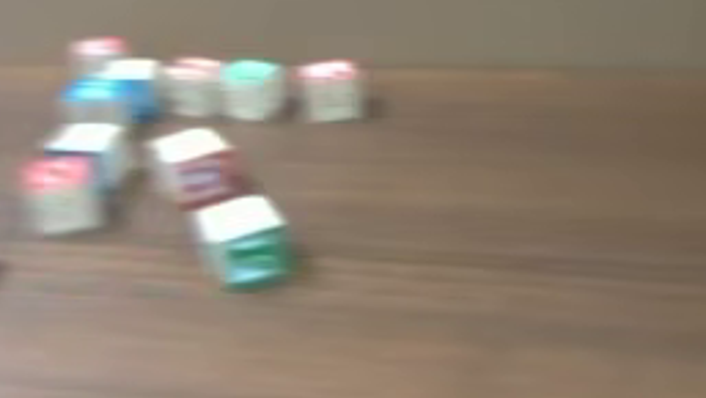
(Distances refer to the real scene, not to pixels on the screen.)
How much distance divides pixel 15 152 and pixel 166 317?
213 millimetres

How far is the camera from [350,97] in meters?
0.567

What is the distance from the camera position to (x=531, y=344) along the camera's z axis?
0.384 meters

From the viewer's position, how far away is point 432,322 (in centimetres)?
40.1

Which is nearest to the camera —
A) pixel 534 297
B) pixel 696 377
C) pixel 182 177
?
pixel 696 377

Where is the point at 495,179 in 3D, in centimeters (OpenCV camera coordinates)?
(8.0, -1.1, 49.7)

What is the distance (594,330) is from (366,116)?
9.40 inches

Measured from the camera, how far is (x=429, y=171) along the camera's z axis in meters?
0.509

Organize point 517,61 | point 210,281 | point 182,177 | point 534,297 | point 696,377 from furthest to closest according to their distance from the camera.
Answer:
point 517,61, point 182,177, point 210,281, point 534,297, point 696,377

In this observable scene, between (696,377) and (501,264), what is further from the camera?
(501,264)

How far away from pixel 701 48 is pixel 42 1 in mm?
483

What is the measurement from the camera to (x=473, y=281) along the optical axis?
0.423 m

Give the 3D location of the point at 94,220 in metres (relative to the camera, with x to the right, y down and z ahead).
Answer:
(-0.138, 0.011, 0.491)

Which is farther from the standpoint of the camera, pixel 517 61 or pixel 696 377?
pixel 517 61

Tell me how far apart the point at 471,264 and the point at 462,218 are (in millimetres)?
41

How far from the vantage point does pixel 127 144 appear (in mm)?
567

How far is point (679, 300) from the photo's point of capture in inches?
15.69

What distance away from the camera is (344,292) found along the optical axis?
426 mm

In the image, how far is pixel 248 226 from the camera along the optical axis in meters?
0.425

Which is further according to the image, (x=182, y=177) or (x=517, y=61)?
(x=517, y=61)

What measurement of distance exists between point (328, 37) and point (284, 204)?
19.1cm

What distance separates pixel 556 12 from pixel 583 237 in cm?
21.2

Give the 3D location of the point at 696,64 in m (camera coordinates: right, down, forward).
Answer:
(0.236, -0.092, 0.596)
